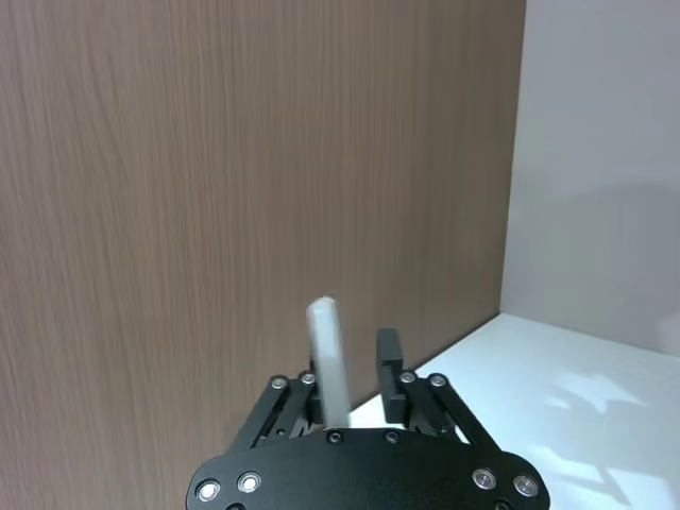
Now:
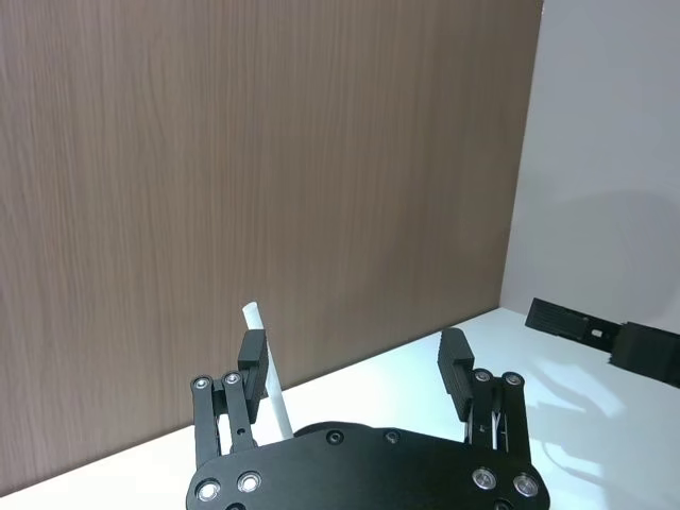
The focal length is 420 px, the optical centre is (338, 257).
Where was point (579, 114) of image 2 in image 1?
[574, 105]
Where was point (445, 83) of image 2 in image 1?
[441, 77]
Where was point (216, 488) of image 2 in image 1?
on the gripper
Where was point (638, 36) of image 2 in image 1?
[633, 19]
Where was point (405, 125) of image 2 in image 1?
[404, 127]
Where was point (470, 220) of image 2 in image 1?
[470, 226]
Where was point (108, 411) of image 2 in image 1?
out of view
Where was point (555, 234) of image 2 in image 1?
[555, 233]
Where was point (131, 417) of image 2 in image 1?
out of view
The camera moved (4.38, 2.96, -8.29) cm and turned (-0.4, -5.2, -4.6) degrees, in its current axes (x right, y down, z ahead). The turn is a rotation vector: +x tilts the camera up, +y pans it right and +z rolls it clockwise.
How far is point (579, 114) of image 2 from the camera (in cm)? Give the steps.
Match in image 1: (574, 105)
Lens distortion: small
With the camera's turn undone = (574, 105) rotated by (0.4, 5.2, 4.6) degrees = (640, 115)
Shift in x = 640 - 579 = 61 px
Pixels from centre = 640 - 338 = 302 px
Depth = (focal length × move right - pixels from centre × move ahead) / shift = (420 × 4.38 - 302 × (-8.29)) / 61 = (1839.6 - (-2503.58)) / 61 = 4343.18 / 61 = 71.2 cm
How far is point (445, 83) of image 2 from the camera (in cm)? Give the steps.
Match in image 1: (441, 77)
Lens distortion: small
With the camera's turn undone = (441, 77) rotated by (0.4, 5.2, 4.6) degrees = (498, 79)
Shift in x = 498 - 445 = 53 px
Pixels from centre = 498 - 338 = 160 px
Depth = (focal length × move right - pixels from centre × move ahead) / shift = (420 × 4.38 - 160 × (-8.29)) / 53 = (1839.6 - (-1326.4)) / 53 = 3166 / 53 = 59.7 cm
